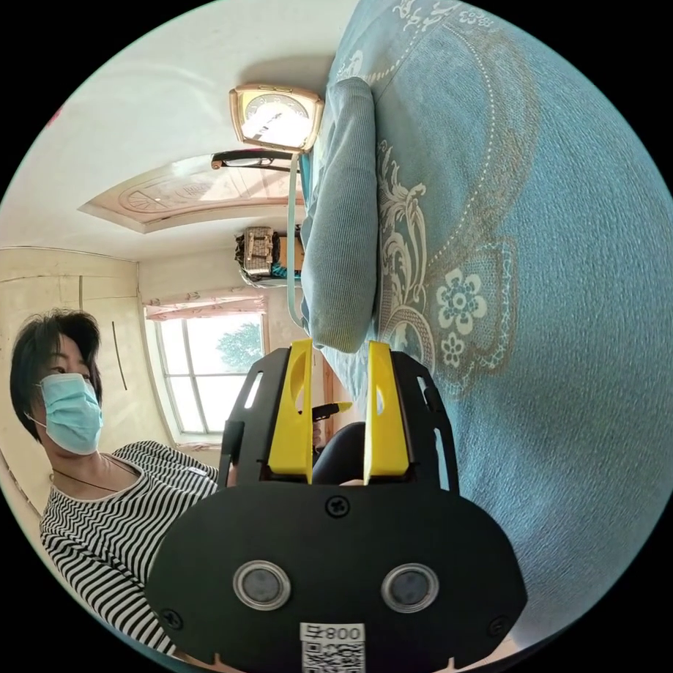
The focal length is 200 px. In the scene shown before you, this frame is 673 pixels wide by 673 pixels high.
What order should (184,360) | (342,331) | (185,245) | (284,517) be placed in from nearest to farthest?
(284,517) → (342,331) → (185,245) → (184,360)

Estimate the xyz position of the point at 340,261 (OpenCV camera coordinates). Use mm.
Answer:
(4, -74, 197)

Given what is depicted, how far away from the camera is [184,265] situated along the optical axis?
242.7cm

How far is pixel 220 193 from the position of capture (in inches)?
50.82

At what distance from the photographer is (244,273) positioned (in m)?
2.21

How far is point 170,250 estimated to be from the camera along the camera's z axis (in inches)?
83.58

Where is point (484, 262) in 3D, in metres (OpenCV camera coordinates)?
(0.075, -0.039, 0.086)

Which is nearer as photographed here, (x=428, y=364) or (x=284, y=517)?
(x=284, y=517)

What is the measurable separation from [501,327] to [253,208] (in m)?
2.18

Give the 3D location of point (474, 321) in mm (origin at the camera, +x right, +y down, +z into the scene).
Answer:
(74, -9, 96)

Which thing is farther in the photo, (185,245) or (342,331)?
(185,245)

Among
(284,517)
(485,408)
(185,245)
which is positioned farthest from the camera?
(185,245)

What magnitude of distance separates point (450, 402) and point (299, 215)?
2161 millimetres

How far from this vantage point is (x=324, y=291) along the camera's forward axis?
20.3 centimetres

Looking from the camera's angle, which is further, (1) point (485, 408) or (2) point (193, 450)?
(2) point (193, 450)

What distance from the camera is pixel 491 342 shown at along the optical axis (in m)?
0.08

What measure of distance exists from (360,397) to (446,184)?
25.1cm

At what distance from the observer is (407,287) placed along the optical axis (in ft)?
0.52

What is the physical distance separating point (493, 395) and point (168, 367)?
13.834 ft

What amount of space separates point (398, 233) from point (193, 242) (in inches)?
113.56

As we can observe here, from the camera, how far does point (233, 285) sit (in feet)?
8.77

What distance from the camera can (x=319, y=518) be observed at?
0.04 meters

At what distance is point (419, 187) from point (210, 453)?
4630 millimetres
